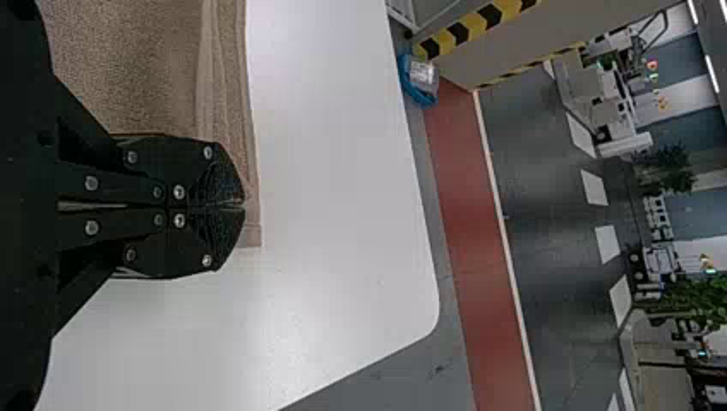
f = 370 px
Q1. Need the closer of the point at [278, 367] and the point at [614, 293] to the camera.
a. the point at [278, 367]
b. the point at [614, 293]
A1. a.

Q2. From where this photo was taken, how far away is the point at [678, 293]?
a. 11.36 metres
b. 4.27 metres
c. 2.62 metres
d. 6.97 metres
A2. d.

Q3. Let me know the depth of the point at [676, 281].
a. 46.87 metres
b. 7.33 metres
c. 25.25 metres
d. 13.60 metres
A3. b.

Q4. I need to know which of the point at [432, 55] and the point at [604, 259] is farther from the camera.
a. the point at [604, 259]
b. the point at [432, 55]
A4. a.

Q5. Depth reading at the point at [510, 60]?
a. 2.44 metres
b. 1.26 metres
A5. a.

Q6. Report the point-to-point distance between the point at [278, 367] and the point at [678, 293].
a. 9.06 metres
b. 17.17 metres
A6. a.

